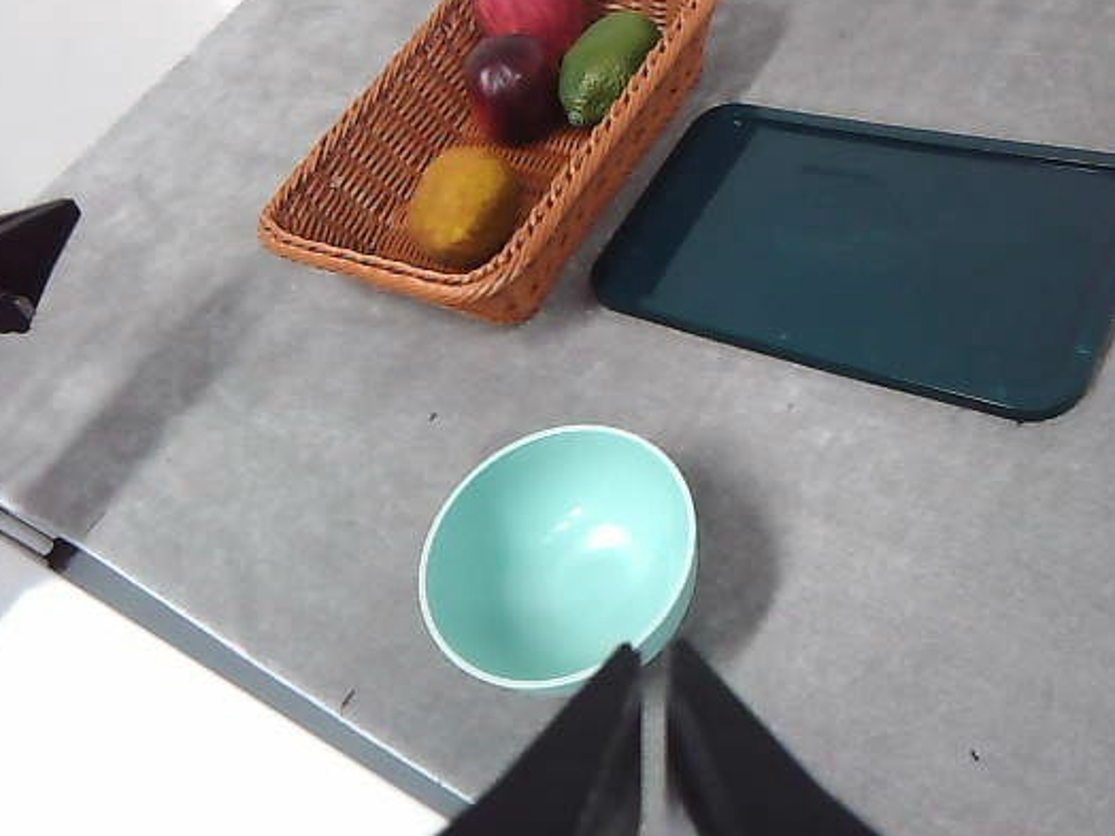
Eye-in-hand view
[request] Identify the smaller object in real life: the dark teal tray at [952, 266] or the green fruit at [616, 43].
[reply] the green fruit
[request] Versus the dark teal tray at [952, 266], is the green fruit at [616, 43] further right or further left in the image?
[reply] left
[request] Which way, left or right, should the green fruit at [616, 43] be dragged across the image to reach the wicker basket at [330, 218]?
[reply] left
